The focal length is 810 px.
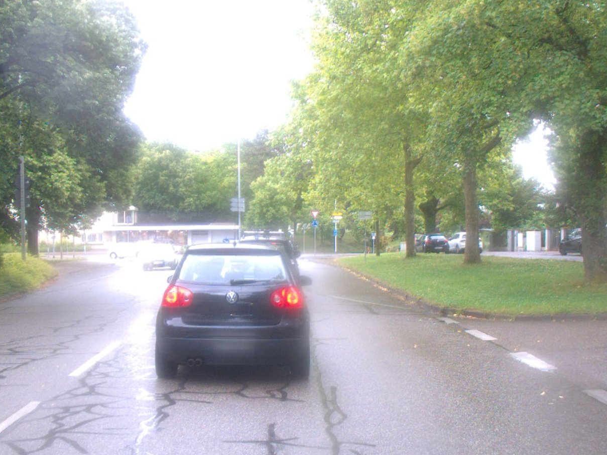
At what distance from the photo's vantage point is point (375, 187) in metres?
48.3

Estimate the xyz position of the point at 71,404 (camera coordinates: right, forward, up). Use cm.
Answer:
(-216, 745, -157)

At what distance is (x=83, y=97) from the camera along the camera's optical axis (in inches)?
1044

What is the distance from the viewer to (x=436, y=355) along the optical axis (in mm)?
11044

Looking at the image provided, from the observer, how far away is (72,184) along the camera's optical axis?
1792 inches

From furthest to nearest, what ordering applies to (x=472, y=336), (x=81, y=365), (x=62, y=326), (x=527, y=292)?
(x=527, y=292), (x=62, y=326), (x=472, y=336), (x=81, y=365)

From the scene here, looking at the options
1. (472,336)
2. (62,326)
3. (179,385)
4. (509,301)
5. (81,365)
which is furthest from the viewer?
(509,301)

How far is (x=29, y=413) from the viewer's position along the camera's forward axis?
7.04 m

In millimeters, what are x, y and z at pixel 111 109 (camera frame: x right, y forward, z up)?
(-5413, 22706, 3162)

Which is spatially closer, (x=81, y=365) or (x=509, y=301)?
(x=81, y=365)

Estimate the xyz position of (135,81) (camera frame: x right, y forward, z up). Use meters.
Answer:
(-5.24, 25.26, 4.38)

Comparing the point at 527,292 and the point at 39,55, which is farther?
the point at 39,55

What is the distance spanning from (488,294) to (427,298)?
67.7 inches

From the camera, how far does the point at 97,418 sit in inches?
276

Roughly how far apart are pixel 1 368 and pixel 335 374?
406 centimetres

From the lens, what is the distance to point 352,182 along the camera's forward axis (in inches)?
1938

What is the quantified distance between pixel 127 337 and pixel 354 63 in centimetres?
2018

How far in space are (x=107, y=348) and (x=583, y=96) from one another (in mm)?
10155

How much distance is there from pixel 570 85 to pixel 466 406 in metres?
9.61

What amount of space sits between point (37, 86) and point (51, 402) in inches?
819

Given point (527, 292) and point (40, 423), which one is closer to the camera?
point (40, 423)

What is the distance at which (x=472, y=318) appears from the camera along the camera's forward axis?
16.9m

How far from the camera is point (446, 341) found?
12610mm
